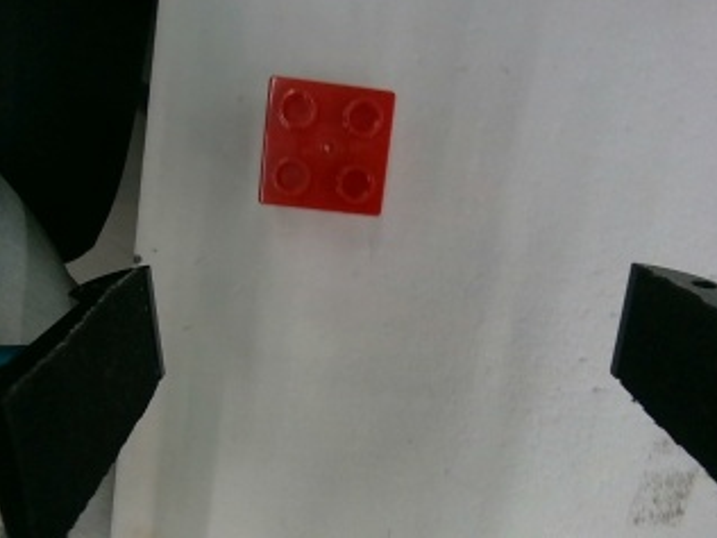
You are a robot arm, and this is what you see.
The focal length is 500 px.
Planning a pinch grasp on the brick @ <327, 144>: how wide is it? 2.9 centimetres.
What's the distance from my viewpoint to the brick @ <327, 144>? 11.8 centimetres.
